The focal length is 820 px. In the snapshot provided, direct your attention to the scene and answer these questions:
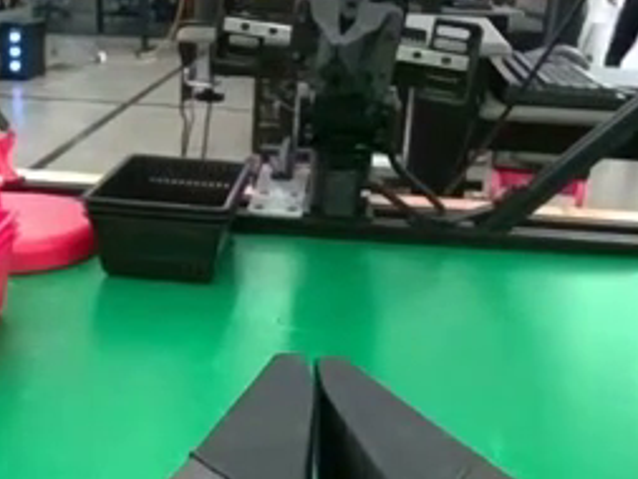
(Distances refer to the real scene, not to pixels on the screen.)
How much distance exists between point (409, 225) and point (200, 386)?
32.9 cm

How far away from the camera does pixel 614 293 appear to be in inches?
26.16

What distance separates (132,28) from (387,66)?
509.3 cm

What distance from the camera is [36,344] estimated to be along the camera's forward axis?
50.8 cm

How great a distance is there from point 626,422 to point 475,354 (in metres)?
0.10

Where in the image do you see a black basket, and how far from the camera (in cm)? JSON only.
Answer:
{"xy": [165, 218], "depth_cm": 59.6}

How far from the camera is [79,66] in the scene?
5780 millimetres

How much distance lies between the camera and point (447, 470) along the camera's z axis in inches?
2.91

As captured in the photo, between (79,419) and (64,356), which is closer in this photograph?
(79,419)

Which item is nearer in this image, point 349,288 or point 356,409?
point 356,409

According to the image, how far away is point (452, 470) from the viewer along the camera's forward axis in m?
0.07

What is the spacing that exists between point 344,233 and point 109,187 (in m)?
0.22

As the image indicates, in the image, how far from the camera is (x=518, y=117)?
44.17 inches

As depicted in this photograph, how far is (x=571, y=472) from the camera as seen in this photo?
0.42 metres

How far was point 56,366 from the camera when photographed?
18.94 inches

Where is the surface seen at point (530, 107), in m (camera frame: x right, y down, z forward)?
(0.276, -0.174, 1.117)

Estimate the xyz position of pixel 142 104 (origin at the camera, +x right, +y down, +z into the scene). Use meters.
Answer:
(-1.104, -0.836, 5.015)

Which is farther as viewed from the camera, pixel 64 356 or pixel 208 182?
pixel 208 182
